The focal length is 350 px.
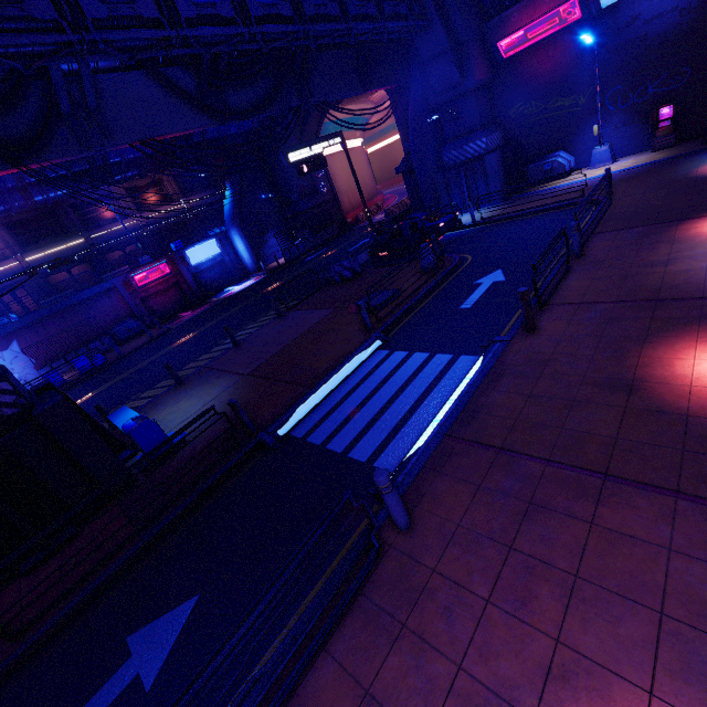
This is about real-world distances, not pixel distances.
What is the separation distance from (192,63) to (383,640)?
1744cm

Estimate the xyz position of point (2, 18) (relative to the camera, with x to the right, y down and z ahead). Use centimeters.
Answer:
(-757, -724, 763)

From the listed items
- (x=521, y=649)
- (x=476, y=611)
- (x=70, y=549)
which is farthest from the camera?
(x=70, y=549)

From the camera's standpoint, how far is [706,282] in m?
7.39

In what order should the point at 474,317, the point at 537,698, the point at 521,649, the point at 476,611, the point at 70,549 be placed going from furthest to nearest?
the point at 474,317 → the point at 70,549 → the point at 476,611 → the point at 521,649 → the point at 537,698

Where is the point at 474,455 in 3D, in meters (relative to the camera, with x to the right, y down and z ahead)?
(1.97, 1.67, 5.76)

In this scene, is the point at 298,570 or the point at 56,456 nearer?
the point at 298,570

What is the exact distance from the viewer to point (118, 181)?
25.6 meters

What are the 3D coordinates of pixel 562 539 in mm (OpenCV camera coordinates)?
(2491, 2215, 4207)

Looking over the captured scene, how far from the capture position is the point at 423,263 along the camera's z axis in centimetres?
1480

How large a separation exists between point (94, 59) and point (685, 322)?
49.4ft

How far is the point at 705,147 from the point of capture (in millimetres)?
15492

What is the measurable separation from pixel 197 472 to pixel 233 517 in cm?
205

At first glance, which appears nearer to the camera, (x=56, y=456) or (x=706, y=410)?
(x=706, y=410)

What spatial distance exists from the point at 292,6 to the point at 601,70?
16258mm

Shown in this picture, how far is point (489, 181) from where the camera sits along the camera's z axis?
20.9 metres

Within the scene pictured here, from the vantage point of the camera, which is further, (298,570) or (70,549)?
(70,549)

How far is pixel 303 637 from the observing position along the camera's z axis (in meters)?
4.04

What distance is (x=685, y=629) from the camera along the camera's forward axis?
3.20 metres

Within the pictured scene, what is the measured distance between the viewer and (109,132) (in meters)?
11.9

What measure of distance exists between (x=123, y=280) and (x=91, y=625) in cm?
2962

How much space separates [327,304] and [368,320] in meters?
5.26

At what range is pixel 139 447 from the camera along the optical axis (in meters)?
9.16
